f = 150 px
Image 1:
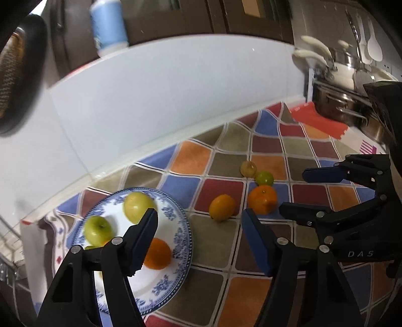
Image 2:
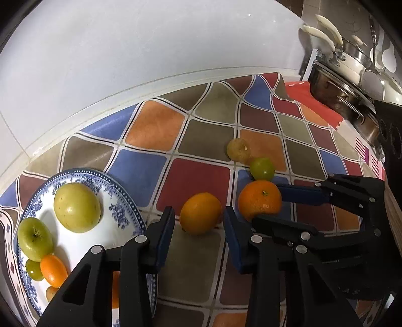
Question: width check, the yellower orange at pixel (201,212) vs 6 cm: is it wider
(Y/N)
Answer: N

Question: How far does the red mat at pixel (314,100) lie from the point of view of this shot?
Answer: Around 33.8 cm.

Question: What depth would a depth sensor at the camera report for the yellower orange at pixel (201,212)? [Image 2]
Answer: Depth: 11.9 cm.

